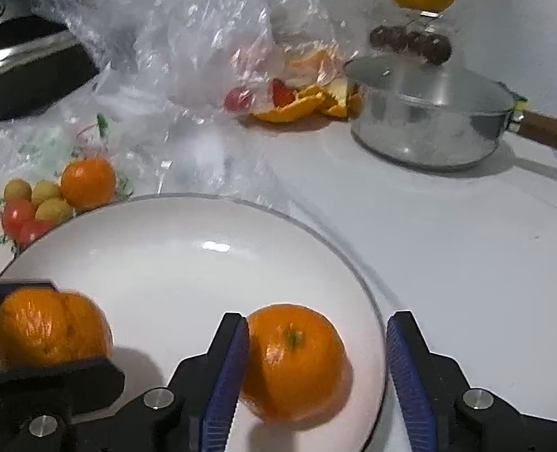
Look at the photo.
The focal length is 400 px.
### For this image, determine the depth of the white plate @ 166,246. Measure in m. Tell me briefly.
Looks like 0.215 m.

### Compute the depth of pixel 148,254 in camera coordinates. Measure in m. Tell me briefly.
Estimated at 0.212 m.

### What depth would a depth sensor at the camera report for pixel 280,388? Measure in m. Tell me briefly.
It's 0.123 m away.

